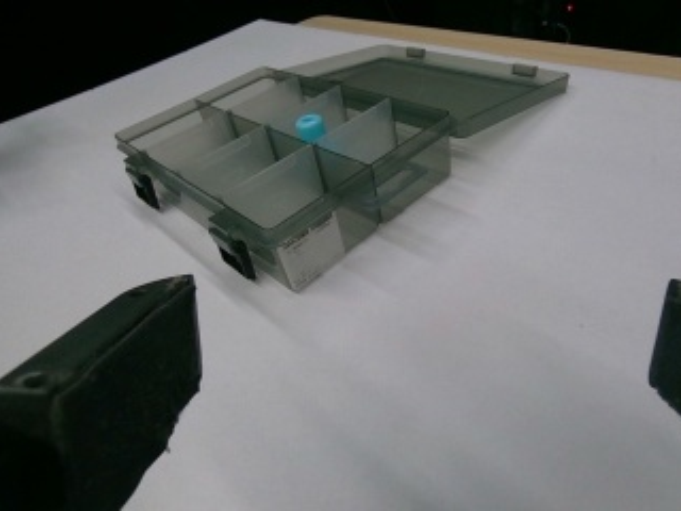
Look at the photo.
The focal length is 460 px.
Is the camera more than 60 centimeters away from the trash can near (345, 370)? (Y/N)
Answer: can't see any trash can
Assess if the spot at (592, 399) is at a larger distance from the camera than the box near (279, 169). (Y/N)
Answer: N
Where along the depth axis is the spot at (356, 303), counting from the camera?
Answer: 22.1 centimeters
